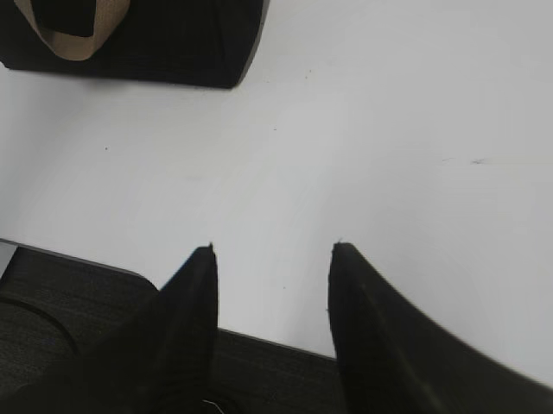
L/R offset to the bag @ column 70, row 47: 6.5 inches left
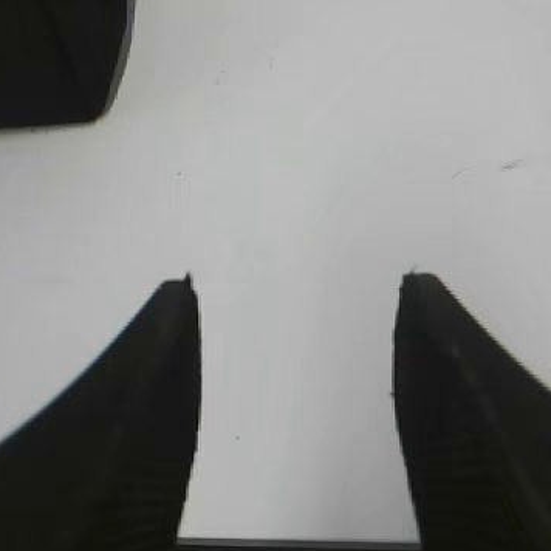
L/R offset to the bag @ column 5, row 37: 5.2 inches left
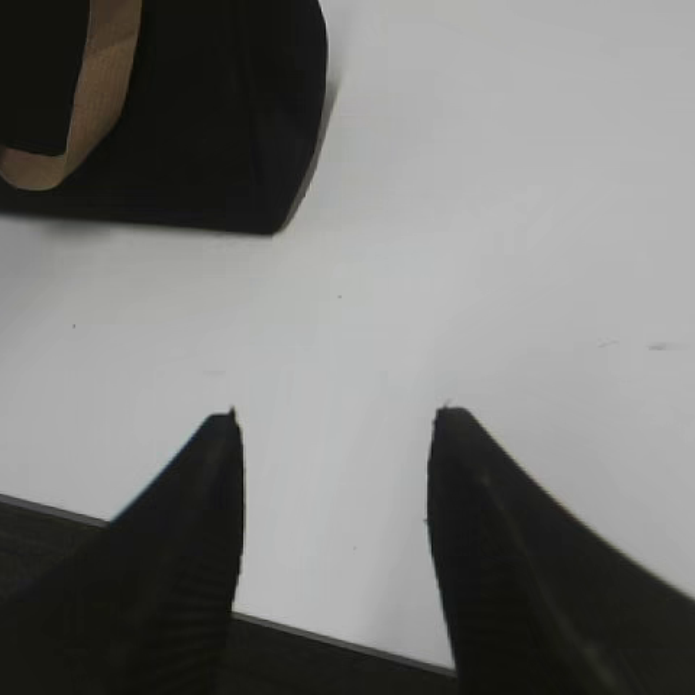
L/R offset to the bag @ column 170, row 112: 3.1 inches left
